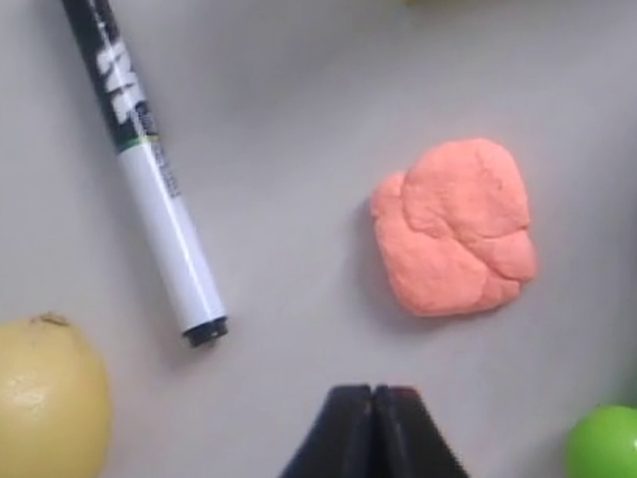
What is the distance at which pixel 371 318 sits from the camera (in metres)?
0.26

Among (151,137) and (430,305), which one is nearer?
(430,305)

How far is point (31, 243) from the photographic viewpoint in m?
0.28

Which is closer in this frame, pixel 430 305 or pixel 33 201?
pixel 430 305

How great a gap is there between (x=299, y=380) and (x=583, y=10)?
0.15 m

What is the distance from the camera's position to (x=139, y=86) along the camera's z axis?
269 millimetres

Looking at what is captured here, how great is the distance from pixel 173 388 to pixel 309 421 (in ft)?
0.16

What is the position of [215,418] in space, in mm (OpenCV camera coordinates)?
(-35, 61, 266)

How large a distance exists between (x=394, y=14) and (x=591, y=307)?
117 millimetres

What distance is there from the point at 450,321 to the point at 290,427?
0.213ft

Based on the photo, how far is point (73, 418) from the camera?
0.23m

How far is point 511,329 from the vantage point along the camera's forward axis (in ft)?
0.81

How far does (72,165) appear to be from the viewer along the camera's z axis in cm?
28.2

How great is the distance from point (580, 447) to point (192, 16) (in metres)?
0.19

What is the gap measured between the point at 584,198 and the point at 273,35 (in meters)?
0.12

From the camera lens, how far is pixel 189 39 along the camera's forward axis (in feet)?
0.90

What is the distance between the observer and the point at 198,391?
268mm

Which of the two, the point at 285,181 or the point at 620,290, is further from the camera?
the point at 285,181

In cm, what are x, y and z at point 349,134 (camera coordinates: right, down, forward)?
(1.1, -3.5, 26.0)

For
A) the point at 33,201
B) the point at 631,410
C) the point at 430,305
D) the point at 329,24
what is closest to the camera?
the point at 631,410

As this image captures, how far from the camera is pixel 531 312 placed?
244 mm

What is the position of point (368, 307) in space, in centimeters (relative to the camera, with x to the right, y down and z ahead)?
(1.7, 2.3, 25.6)

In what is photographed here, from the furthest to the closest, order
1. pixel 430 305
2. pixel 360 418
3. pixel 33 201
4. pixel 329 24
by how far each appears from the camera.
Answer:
1. pixel 33 201
2. pixel 329 24
3. pixel 430 305
4. pixel 360 418
